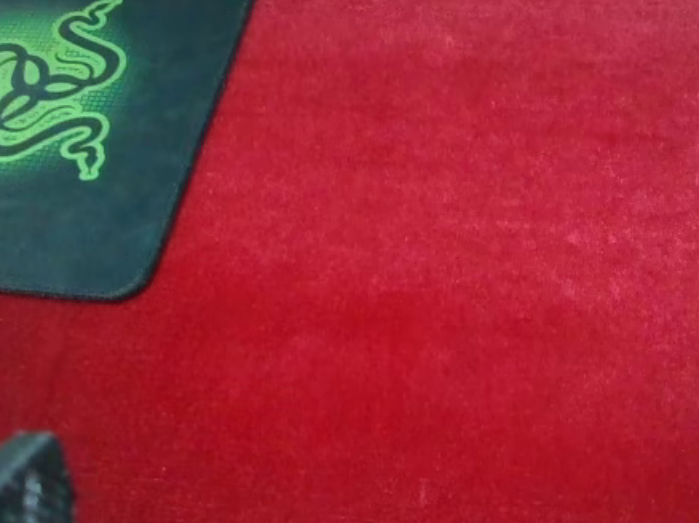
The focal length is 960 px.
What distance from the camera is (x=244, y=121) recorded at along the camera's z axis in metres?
0.527

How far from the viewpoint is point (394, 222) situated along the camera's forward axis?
0.469m

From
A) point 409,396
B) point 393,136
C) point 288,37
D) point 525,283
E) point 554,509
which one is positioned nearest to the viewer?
point 554,509

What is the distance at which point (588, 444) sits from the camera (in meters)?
0.382

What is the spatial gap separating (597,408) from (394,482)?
88 mm

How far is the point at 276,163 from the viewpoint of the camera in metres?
0.505

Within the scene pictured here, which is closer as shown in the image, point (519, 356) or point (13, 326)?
point (519, 356)

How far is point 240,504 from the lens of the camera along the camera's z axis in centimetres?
38.7

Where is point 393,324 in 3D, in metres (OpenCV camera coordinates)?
(0.020, 0.028, 0.431)

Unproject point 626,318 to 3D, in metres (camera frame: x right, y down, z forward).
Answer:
(0.121, 0.025, 0.417)

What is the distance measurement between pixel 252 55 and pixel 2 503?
0.484 meters

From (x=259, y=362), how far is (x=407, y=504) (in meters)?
0.095

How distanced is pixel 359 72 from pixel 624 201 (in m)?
0.172

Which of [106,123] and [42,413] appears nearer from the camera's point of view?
[42,413]

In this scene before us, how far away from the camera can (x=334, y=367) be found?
421 mm

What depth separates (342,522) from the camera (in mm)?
377

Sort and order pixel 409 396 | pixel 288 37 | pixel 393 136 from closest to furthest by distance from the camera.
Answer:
pixel 409 396 → pixel 393 136 → pixel 288 37

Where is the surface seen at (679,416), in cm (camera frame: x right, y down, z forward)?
(13.3, 6.3, 38.4)

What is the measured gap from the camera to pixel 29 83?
0.561m

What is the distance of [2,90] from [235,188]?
16.2 centimetres

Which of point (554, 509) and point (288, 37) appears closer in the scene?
point (554, 509)

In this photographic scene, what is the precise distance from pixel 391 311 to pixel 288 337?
0.158 ft

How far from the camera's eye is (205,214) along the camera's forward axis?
487 millimetres
